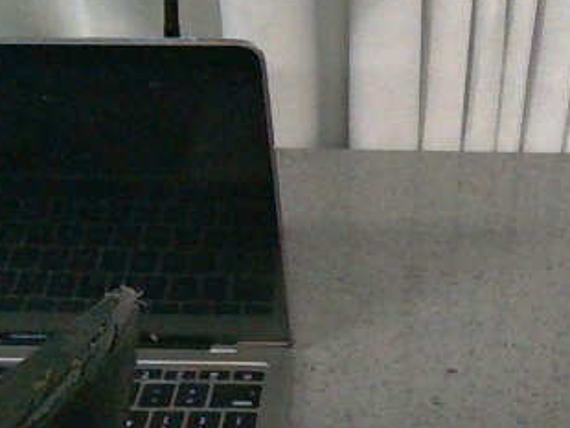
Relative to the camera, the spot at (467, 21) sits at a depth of 53.6 centimetres.
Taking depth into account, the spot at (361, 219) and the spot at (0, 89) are 29.2 centimetres apart.
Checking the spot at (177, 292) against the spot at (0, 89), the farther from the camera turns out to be the spot at (177, 292).
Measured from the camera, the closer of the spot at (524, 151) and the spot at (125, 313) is the spot at (125, 313).
